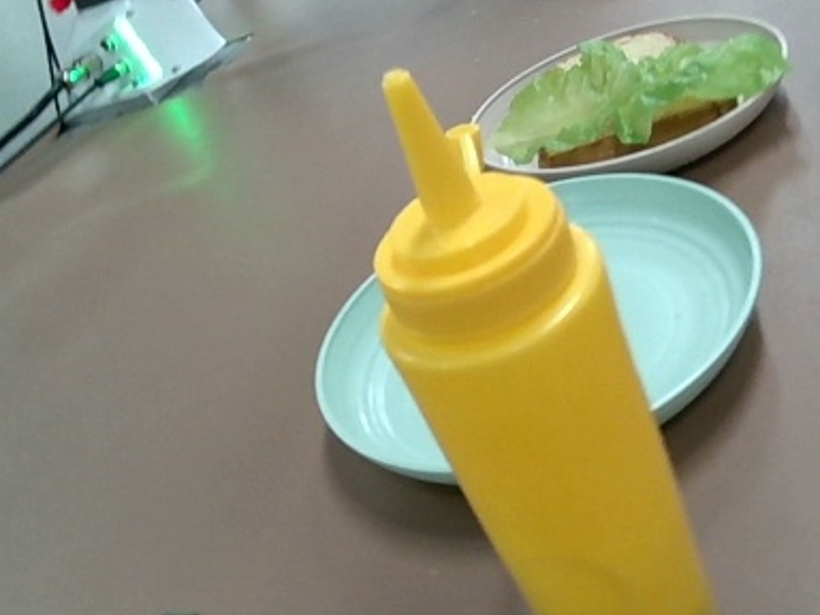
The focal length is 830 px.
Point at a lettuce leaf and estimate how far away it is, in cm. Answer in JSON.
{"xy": [611, 95], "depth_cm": 46.3}
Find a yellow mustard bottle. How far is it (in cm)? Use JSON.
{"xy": [500, 329], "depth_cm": 14.7}
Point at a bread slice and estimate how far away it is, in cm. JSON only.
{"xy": [686, 116], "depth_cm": 45.4}
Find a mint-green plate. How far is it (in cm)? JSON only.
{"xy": [682, 248], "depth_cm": 38.1}
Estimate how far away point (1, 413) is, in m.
0.493
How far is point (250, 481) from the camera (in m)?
0.365
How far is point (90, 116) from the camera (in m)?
1.025
